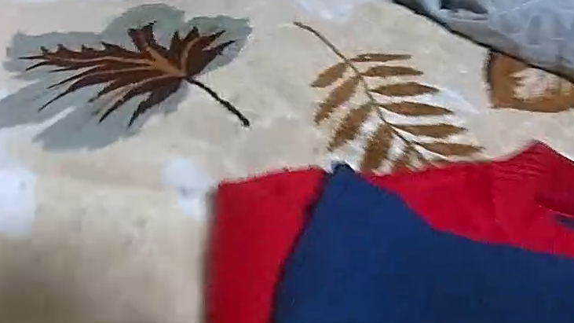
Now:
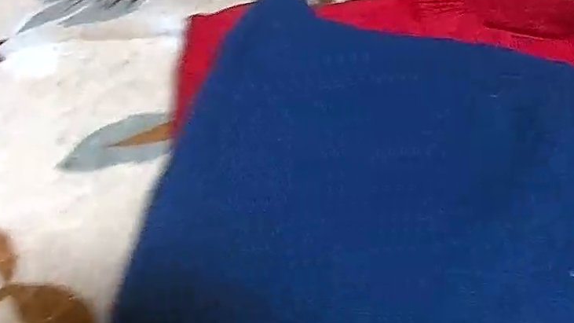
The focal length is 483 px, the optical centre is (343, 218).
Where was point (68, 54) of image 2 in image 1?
[49, 204]
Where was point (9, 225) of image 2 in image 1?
out of view
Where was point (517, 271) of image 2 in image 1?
out of view
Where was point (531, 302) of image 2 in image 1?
out of view
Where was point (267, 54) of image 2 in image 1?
[339, 291]
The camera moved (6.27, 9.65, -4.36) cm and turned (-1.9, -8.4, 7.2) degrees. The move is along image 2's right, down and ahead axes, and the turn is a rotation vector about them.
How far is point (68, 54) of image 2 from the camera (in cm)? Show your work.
Match in image 1: (49, 204)
Lens distortion: too large to triangulate
Depth ≈ 23.9 cm
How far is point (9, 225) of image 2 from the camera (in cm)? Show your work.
Match in image 1: out of view, so can't triangulate
Depth ≈ 17.3 cm
